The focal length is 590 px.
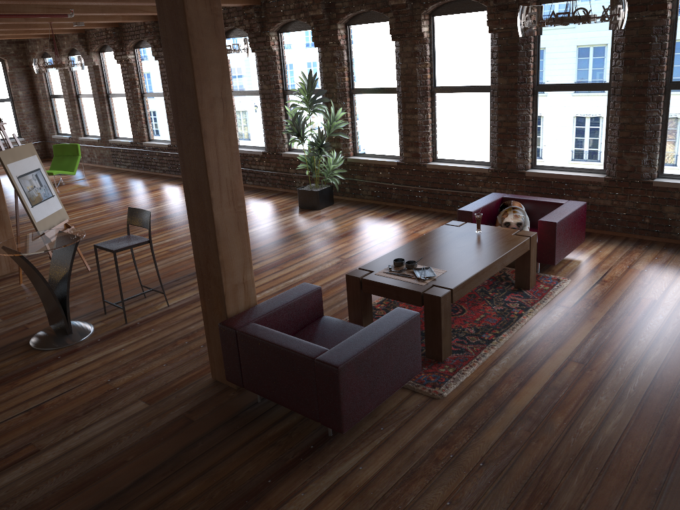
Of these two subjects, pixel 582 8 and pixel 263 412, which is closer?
pixel 263 412

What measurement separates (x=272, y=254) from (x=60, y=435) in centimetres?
357

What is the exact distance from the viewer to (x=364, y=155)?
365 inches

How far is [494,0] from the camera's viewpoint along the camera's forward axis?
7010 millimetres

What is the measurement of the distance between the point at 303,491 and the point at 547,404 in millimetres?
1696

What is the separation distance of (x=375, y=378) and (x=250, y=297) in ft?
3.79

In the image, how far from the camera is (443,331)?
4359mm

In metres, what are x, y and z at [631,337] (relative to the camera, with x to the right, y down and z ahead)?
(2.28, 0.86, 4.61)

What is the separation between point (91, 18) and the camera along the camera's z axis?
10434 mm

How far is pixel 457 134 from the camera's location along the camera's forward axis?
814 centimetres

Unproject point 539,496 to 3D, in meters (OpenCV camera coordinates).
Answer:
(1.05, 1.41, 3.08)

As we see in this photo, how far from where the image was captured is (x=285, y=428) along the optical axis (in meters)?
3.80

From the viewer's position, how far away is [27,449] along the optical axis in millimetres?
3778

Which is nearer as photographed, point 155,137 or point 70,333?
point 70,333

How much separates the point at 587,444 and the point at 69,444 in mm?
3216

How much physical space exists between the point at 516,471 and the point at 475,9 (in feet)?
19.5

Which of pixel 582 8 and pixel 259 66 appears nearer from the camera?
pixel 582 8

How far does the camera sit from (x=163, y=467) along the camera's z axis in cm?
351

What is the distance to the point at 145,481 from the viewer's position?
3.40 meters

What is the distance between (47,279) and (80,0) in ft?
11.5

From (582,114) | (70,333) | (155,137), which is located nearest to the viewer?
(70,333)

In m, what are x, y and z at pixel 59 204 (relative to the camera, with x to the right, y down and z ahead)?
(-3.25, -0.27, 6.82)

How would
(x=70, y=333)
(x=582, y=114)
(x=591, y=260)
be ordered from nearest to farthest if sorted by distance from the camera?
(x=70, y=333) → (x=591, y=260) → (x=582, y=114)
